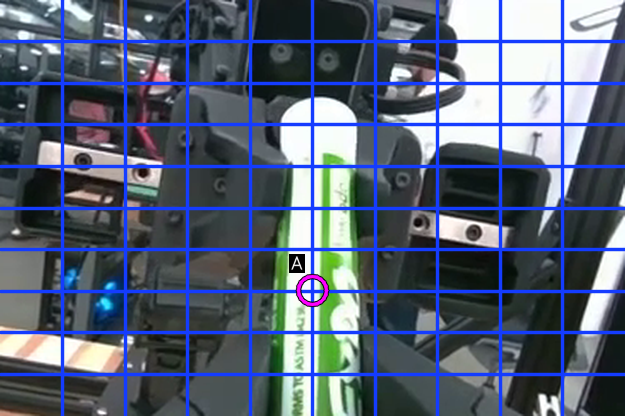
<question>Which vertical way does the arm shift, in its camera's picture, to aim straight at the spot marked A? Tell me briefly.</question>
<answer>Up, as the camera sees it.</answer>
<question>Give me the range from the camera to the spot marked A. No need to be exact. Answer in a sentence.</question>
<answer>The camera is 4 in from the spot marked A.</answer>
